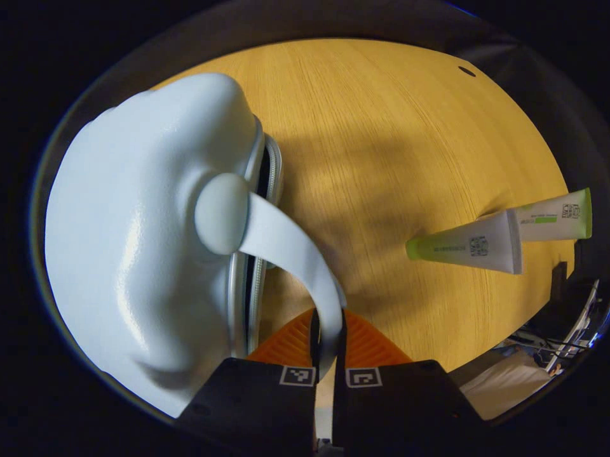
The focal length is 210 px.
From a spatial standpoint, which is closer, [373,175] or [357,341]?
[357,341]

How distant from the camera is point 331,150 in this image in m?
0.200

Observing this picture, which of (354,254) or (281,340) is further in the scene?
(354,254)

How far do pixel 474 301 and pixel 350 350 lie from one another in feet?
0.654

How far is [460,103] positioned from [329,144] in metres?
0.264

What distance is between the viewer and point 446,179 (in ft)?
0.612

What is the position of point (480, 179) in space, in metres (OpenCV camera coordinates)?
(0.224, -0.076, 0.183)

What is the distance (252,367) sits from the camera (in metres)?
0.067

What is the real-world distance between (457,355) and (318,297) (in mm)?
247

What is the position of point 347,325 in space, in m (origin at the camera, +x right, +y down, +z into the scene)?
(0.025, 0.070, 0.113)

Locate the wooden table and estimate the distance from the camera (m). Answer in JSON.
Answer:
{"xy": [384, 127], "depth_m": 0.200}

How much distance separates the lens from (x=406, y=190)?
18.9 cm

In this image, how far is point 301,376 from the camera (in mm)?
62

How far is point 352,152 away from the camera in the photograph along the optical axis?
198 millimetres

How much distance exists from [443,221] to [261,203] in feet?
0.627

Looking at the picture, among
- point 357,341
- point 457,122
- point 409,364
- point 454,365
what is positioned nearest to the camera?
point 409,364

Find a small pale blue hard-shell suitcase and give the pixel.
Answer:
[136, 242]

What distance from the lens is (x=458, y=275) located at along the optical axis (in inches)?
6.88

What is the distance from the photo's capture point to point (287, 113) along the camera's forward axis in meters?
0.210
